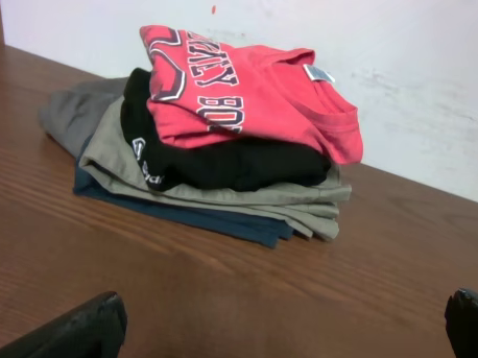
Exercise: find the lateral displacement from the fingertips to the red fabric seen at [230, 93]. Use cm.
left 5.8 centimeters

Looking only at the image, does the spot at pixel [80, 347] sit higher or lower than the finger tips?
lower

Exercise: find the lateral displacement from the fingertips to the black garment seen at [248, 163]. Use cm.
left 3.8 centimeters

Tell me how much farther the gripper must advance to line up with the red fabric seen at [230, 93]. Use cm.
27.9 centimeters

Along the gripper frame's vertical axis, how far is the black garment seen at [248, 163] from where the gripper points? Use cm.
down 5.4 centimeters

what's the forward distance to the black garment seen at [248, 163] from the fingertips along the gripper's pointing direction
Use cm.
24.6 centimeters

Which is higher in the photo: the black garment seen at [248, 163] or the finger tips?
the black garment seen at [248, 163]

